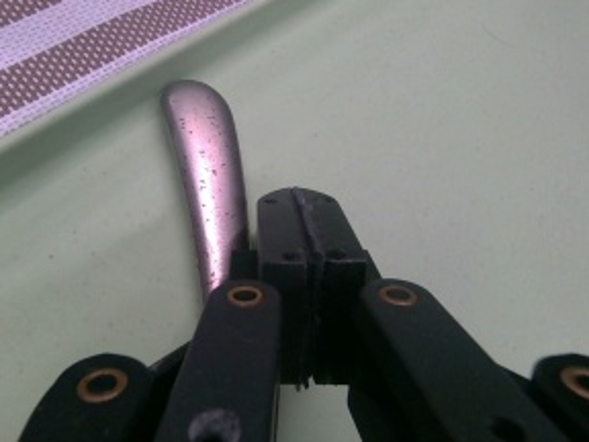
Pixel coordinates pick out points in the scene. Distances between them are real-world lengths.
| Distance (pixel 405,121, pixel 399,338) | 9.8 centimetres |
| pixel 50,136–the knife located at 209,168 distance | 3.6 centimetres |
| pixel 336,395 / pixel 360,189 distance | 5.6 centimetres |
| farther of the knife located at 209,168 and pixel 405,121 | pixel 405,121 |
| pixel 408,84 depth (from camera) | 15.2 centimetres |
